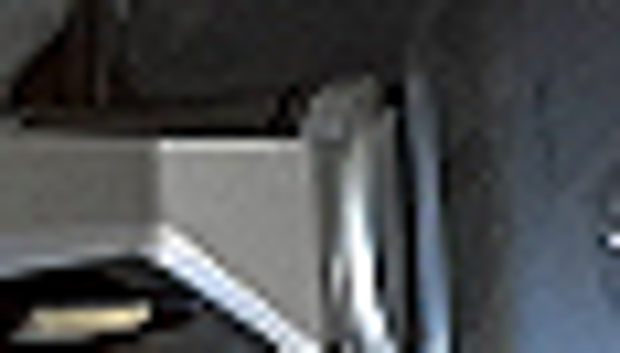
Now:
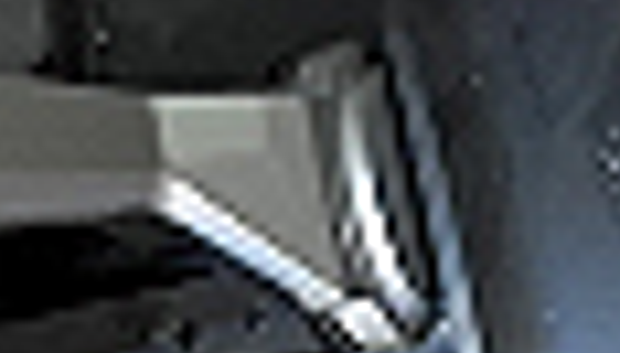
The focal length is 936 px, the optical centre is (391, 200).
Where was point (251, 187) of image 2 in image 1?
[246, 237]
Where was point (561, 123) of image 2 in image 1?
[568, 188]
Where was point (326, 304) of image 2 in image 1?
out of view
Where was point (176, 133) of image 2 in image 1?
[177, 181]
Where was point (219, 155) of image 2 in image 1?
[217, 203]
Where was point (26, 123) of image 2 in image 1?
[22, 179]
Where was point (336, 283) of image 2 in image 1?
[315, 338]
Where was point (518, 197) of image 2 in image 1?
[513, 255]
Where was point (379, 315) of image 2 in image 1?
out of view
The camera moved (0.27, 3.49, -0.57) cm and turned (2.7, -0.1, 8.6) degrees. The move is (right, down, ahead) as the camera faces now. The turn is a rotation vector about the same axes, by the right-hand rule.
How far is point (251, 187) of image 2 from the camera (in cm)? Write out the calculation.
Match in image 1: (246, 237)
Lens distortion: small
With the camera's turn undone = (246, 237) rotated by (-2.7, 0.1, -8.6) degrees = (258, 302)
Parallax in y = 302 - 187 = 115 px
Pixels from centre = 302 - 200 = 102 px
Depth = (focal length * move down - pixels from centre * move ahead) / parallax = (936 * 3.49 - 102 * (-0.57)) / 115 = (3266.64 - (-58.14)) / 115 = 3324.78 / 115 = 28.9 cm
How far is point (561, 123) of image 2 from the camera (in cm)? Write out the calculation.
Match in image 1: (568, 188)
Lens distortion: small
With the camera's turn undone = (568, 188) rotated by (-2.7, 0.1, -8.6) degrees = (569, 205)
Parallax in y = 205 - 123 = 82 px
Pixels from centre = 205 - 200 = 5 px
Depth = (focal length * move down - pixels from centre * move ahead) / parallax = (936 * 3.49 - 5 * (-0.57)) / 82 = (3266.64 - (-2.85)) / 82 = 3269.49 / 82 = 39.9 cm
